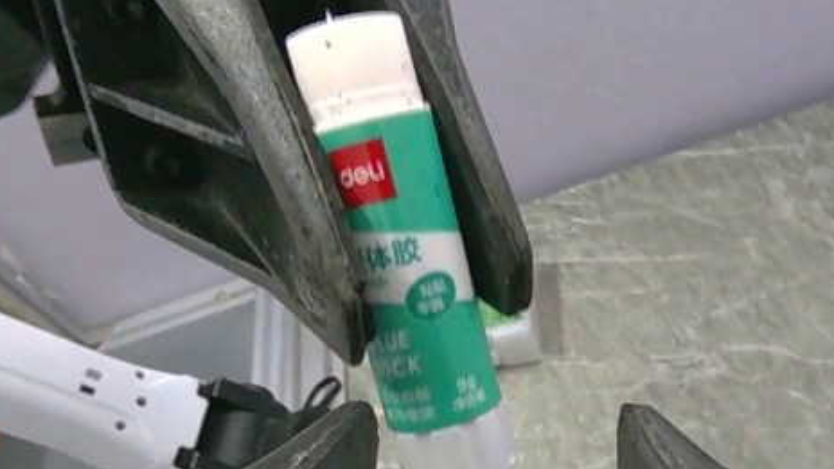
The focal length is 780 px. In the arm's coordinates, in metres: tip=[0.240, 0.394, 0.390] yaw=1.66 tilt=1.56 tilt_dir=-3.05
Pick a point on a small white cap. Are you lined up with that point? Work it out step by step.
Small white cap: pixel (353, 61)
Going straight down, the gripper lands at: (498, 421)
Offset right in the picture ≈ 0.000 m
Offset up in the picture ≈ 0.018 m
Picture right, in the arm's axes = (cos(yaw), sin(yaw)) = (cos(1.66), sin(1.66)) = (-0.089, 0.996)
Picture up, in the arm's axes = (-sin(yaw), cos(yaw)) = (-0.996, -0.089)
Move = offset right × picture right + offset up × picture up = 0.000 × (-0.089, 0.996) + 0.018 × (-0.996, -0.089) = (-0.018, -0.002) m
Target = tip + move = (0.240, 0.394) + (-0.018, -0.002) = (0.222, 0.392) m
Length of the move = √((-0.018)² + (-0.002)²) = 0.018 m
Lined up (within 0.02 m)? 0.018 < 0.02, so yes
